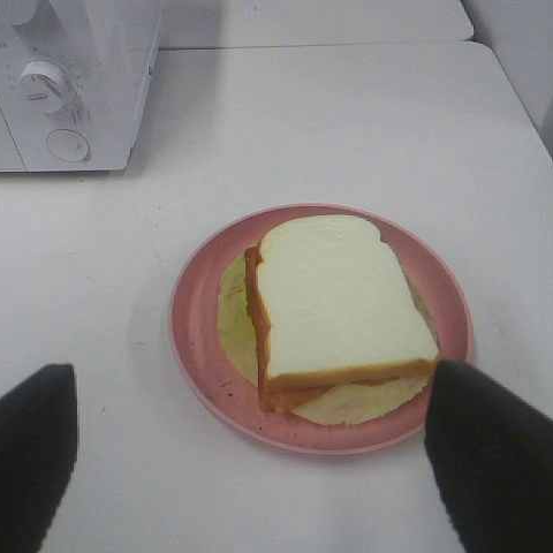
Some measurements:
Prompt: With the gripper opened to 6 cm, will the round white dial at x=46, y=91 fit between the fingers? Write 1 for yes and 0 for no.
Response: 1

Prompt: How broad is the round button at x=66, y=144 in centimeters? Tell me briefly.
Response: I'd put it at 3.6 cm.

Prompt: How much is the distance from the round button at x=66, y=144 to the round white dial at x=46, y=91 in centimeters? Tell me briefly.
Response: Close to 6.6 cm.

